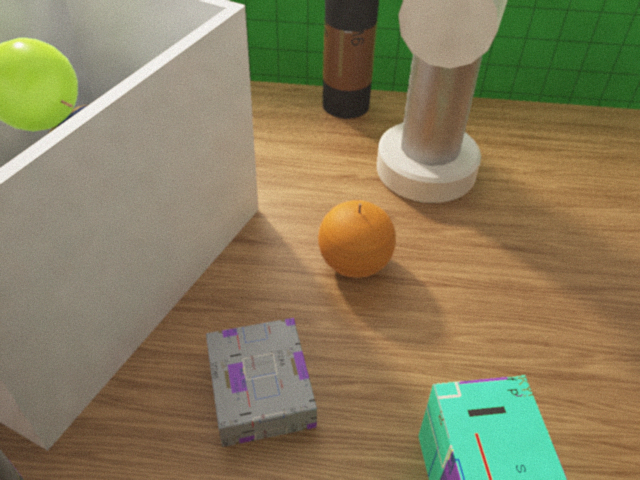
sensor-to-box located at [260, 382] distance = 46.9 cm
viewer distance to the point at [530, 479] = 37.3 cm
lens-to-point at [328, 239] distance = 54.9 cm
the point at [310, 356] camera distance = 52.1 cm
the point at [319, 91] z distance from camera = 80.6 cm
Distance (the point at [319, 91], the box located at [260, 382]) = 45.4 cm
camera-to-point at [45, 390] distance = 43.2 cm
